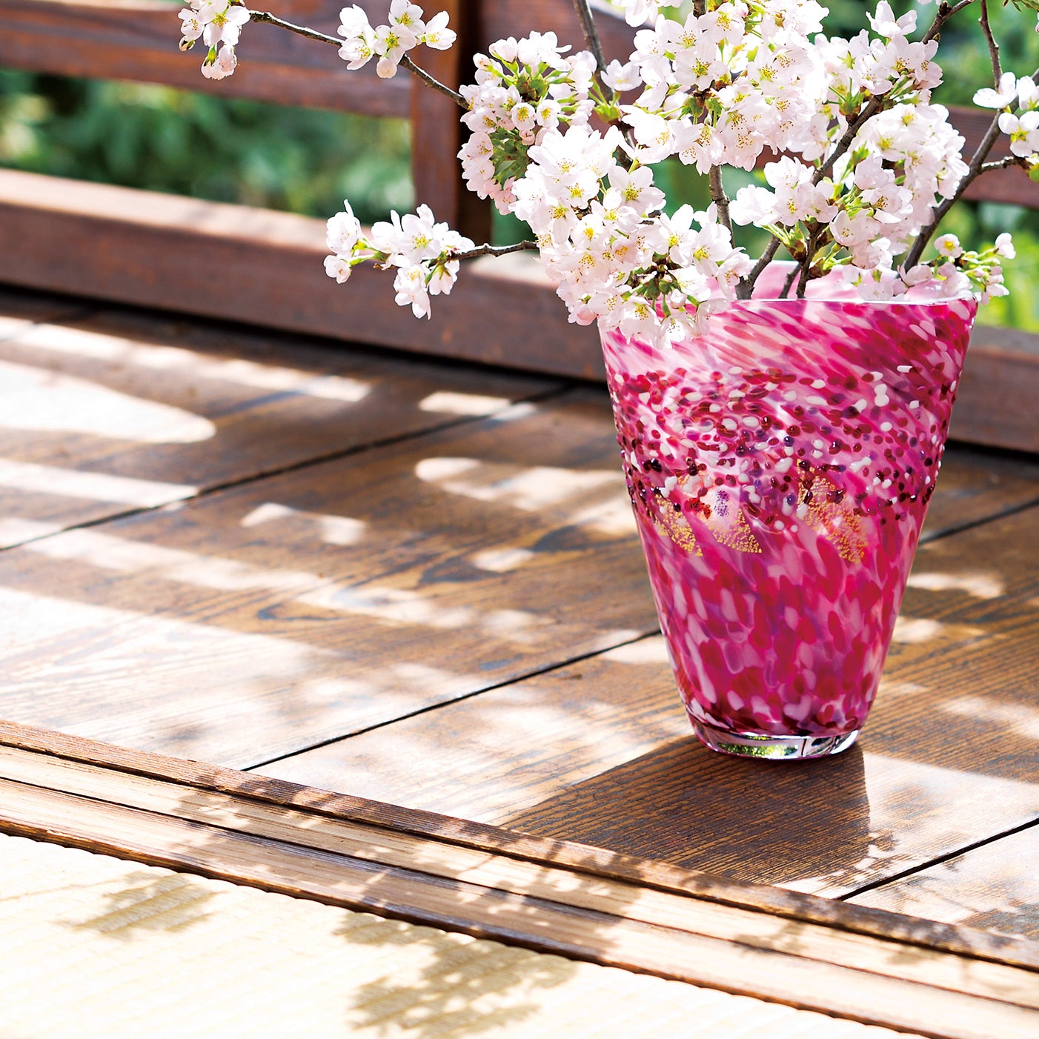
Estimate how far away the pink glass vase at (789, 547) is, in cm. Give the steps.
Endpoints: (771, 277), (771, 759)
Real span: about 23.6 cm
Span in pixels = 759 - 277 = 482 px
Focal length: about 6770 px
Distance from the camera = focal length * real span / span in pixels = 6770 * 23.6 / 482 = 331.5 cm
